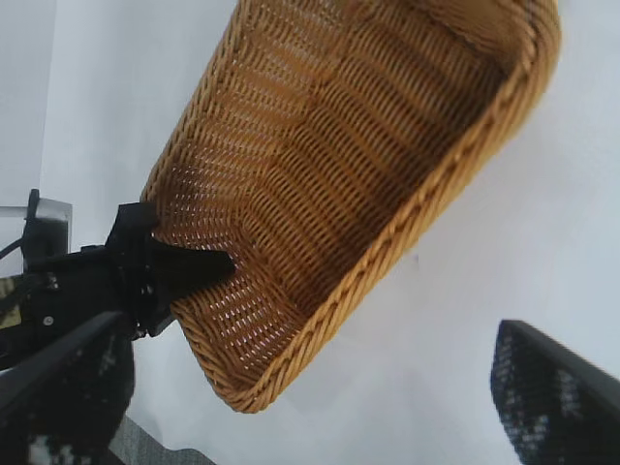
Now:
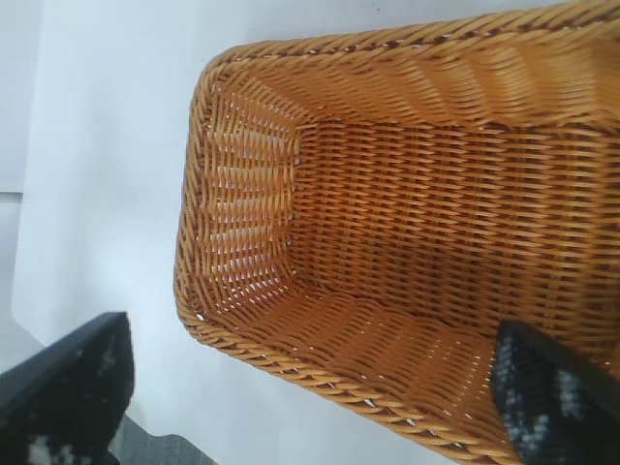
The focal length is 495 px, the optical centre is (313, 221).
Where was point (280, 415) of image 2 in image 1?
[292, 428]
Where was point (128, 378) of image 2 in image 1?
on the gripper
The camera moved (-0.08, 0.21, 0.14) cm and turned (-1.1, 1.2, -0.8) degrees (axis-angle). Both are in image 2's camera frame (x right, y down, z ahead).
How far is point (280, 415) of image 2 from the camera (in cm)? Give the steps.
Match in image 1: (292, 428)
Lens distortion: small
Corrected for the turn = (292, 428) rotated by (1.1, -1.2, 0.8) degrees = (279, 417)
Parallax in y = 417 - 415 = 2 px, too small to triangulate
Depth ≈ 37.4 cm
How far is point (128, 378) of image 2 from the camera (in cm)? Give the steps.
Match in image 1: it moves with the camera, so can't triangulate
Depth ≈ 11.9 cm
